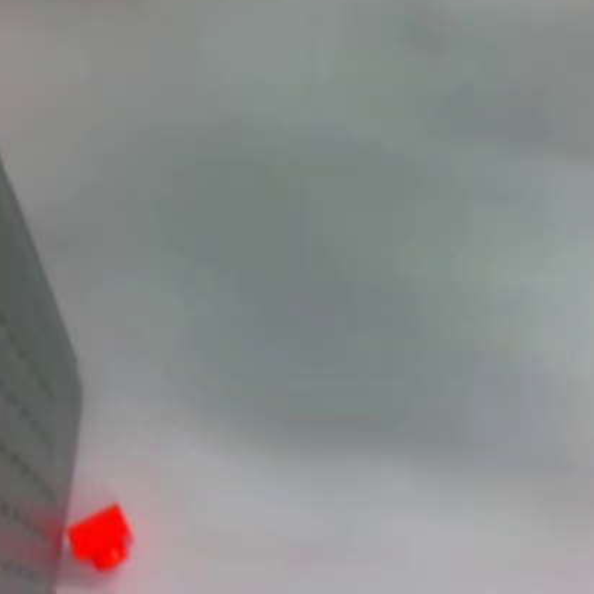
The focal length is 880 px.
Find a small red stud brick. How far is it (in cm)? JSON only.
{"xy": [100, 539], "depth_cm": 24.9}
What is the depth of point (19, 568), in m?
0.20
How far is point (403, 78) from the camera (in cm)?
34.7
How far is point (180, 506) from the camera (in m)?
0.27
